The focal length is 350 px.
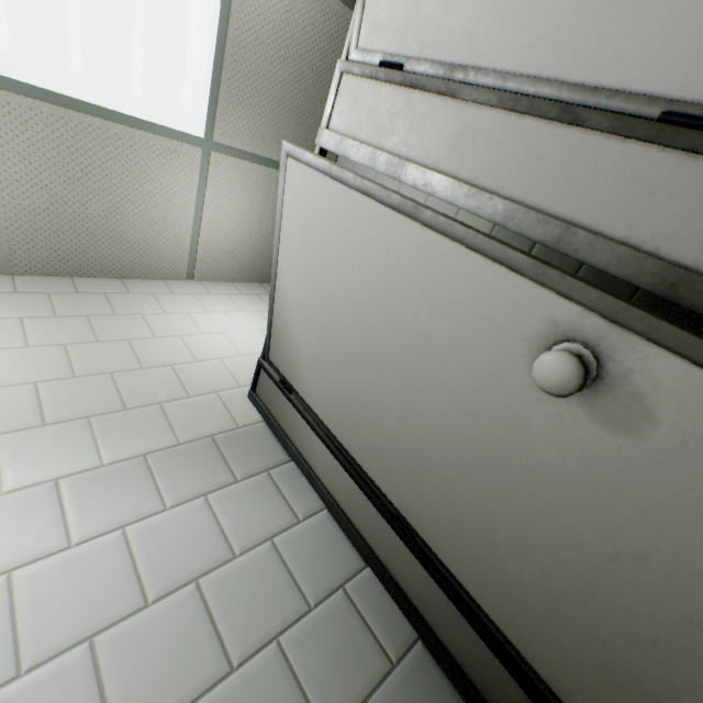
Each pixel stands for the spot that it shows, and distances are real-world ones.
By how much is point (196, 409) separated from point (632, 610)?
60.0 inches

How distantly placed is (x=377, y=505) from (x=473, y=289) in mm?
763

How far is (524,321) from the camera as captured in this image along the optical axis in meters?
0.64

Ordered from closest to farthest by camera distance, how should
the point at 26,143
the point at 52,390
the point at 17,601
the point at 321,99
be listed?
the point at 17,601, the point at 52,390, the point at 26,143, the point at 321,99

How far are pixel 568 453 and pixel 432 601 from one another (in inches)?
26.5

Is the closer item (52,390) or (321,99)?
(52,390)

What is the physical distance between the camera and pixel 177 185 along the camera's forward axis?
214cm

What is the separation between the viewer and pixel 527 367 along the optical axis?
0.65 m

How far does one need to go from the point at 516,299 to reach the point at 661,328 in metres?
0.21

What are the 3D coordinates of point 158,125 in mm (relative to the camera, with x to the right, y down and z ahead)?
(-1060, -1242, 1934)

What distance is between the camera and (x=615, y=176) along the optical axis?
0.62 metres

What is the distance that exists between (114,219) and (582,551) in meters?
2.55

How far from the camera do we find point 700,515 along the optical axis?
0.51 m

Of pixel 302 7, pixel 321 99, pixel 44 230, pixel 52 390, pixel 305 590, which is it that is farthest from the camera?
pixel 321 99

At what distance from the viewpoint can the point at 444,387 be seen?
816 millimetres

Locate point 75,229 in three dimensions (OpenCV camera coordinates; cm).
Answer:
(-154, -68, 195)

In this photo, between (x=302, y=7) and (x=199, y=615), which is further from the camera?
(x=302, y=7)

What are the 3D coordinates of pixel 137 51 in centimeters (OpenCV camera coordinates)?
(-104, -146, 171)

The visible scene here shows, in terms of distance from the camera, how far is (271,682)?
0.89 metres

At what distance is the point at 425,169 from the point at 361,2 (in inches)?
20.4

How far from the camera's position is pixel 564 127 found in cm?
67

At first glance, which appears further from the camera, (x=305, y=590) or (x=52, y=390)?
(x=52, y=390)

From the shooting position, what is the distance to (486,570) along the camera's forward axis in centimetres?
86
